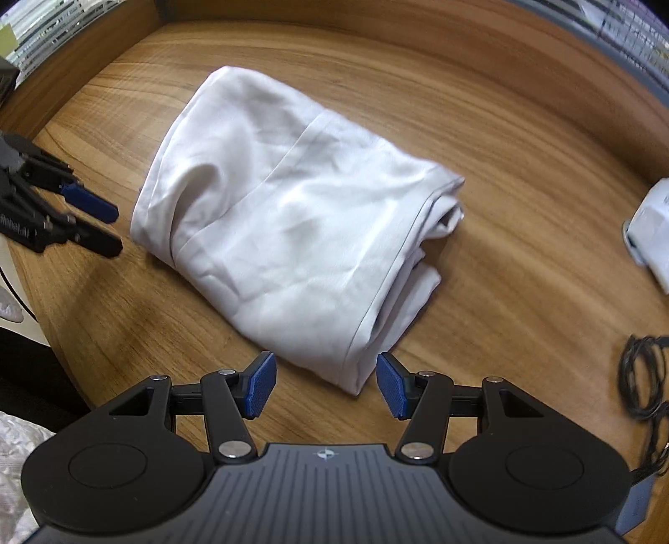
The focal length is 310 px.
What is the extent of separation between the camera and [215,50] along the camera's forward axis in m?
0.36

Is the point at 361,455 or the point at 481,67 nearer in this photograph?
the point at 361,455

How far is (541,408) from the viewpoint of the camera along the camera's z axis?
67 millimetres

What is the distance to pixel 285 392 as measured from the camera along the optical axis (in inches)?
7.67

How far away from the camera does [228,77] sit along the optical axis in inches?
8.84

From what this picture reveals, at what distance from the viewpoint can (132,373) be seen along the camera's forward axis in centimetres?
20.7

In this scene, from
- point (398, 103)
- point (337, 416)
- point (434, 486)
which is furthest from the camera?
point (398, 103)

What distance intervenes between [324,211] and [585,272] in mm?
236

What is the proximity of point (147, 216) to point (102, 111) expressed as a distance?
36.3cm

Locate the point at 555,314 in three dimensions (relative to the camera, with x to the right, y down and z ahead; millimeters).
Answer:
(183, 21, 199)

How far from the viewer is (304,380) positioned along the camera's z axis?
7.80 inches

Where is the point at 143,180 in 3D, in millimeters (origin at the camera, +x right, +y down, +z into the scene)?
(-193, -115, 277)

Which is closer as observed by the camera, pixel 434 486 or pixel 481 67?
pixel 434 486

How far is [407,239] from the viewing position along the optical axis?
188 millimetres

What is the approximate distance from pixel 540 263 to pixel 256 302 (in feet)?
0.74

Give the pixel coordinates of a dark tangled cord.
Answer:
[644,384]

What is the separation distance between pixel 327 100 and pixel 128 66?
46.5 centimetres

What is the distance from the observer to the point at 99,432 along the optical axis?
0.05 metres

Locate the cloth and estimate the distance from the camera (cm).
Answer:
(292, 234), 21.2 cm
